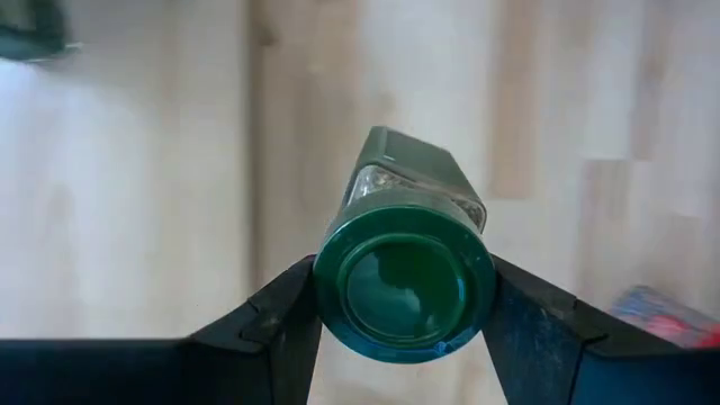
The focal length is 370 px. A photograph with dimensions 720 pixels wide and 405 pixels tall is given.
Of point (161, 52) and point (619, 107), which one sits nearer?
point (161, 52)

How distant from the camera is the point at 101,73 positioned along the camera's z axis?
23.5cm

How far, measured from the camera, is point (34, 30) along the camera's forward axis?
209 millimetres

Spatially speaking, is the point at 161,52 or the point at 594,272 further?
the point at 594,272

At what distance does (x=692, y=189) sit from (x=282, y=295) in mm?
336

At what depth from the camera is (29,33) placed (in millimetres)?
205

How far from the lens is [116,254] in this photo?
25.1cm

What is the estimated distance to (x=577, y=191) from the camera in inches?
10.96

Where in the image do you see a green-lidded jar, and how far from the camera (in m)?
[404, 285], 0.085 m

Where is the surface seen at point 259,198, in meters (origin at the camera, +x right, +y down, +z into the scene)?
(-0.082, -0.006, 0.289)

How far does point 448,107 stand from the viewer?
274mm

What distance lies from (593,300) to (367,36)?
10.71 inches

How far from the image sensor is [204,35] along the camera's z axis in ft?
0.76

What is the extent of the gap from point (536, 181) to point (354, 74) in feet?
0.53

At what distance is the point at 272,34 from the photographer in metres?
0.27

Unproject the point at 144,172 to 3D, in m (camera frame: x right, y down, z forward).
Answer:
(-0.147, -0.022, 0.244)

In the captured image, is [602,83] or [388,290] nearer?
[388,290]

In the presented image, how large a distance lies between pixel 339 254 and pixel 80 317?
271 millimetres
